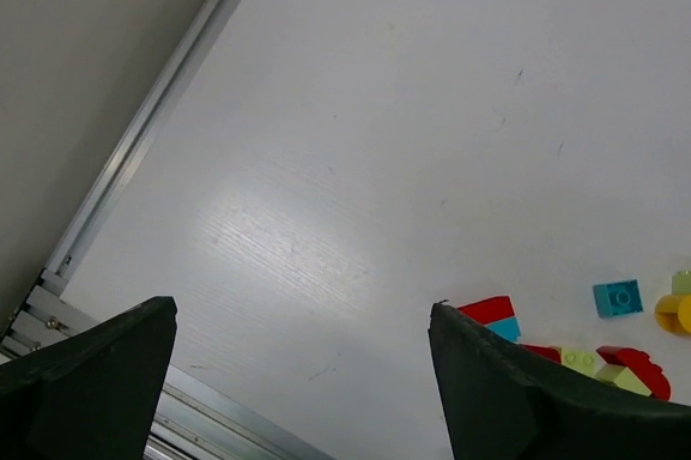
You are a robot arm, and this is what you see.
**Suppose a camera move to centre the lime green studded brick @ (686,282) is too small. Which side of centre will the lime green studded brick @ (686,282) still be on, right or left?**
right

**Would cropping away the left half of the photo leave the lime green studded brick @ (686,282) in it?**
yes

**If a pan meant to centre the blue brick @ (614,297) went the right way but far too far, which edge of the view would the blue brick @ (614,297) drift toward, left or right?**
left

